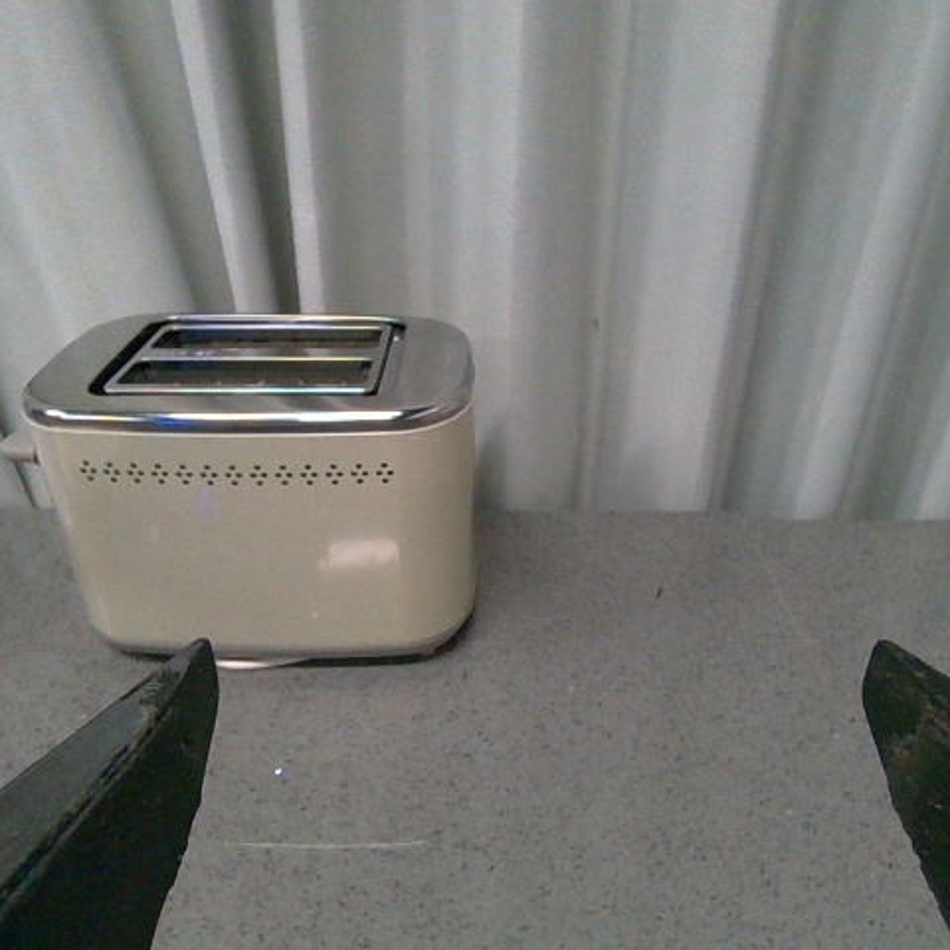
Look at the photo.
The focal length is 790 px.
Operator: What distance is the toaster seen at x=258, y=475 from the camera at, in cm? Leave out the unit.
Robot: 42.2
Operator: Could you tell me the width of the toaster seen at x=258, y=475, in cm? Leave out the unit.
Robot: 23.7
